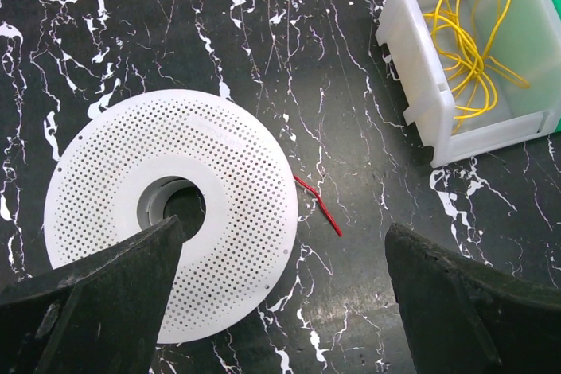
To reach the white perforated spool @ (174, 133), the white plastic box @ (532, 48) would have to move horizontally in the image, toward the left.
In this shot, the vertical image direction of the white perforated spool @ (174, 133) with respect to the white plastic box @ (532, 48) is down.
